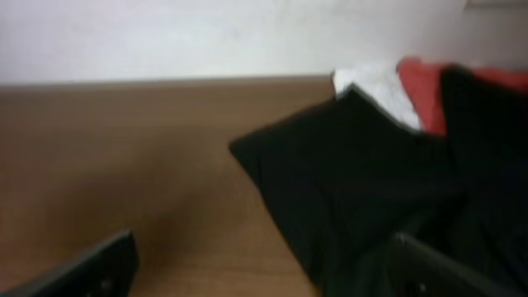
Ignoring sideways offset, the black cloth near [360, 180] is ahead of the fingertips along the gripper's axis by 27 cm.
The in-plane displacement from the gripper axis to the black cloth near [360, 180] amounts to 14 cm right and 14 cm down.
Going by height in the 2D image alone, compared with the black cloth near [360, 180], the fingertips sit lower.
